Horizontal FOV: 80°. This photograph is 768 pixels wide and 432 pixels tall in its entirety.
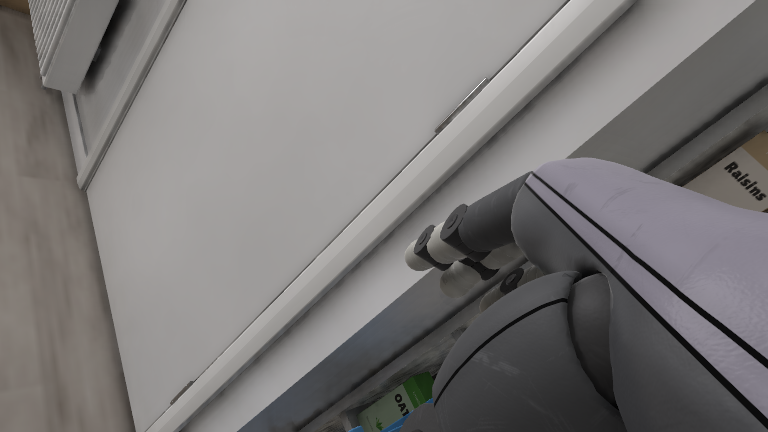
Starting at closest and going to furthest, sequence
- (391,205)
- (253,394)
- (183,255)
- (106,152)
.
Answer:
1. (391,205)
2. (253,394)
3. (183,255)
4. (106,152)

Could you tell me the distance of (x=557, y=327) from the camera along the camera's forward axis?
2.81 inches

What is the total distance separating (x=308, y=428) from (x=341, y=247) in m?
0.596

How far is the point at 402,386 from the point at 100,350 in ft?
2.492

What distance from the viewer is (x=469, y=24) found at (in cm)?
57.7

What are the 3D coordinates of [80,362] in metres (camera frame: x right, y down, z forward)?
(-0.718, 0.346, 1.076)

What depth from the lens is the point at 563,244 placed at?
0.291 ft

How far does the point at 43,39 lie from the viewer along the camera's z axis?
1346 millimetres

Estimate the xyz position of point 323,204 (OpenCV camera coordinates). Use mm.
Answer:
(-96, -18, 719)

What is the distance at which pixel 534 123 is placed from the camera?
1.679 ft

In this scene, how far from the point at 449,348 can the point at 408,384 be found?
4.55 inches

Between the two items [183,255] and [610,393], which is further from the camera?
[183,255]

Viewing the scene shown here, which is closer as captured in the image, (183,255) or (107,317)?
(183,255)

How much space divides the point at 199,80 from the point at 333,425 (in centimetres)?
85.8

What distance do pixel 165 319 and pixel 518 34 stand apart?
91.1 cm

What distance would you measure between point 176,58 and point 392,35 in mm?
665

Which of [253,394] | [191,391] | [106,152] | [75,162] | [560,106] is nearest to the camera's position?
[560,106]

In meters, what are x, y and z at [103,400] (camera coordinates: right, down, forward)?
(-0.651, 0.428, 1.057)

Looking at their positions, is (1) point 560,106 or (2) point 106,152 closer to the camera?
(1) point 560,106

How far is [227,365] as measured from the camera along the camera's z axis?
81.8 centimetres

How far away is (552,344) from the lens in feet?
0.233

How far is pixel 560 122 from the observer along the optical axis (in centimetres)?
49.3

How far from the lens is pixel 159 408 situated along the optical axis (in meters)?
0.992
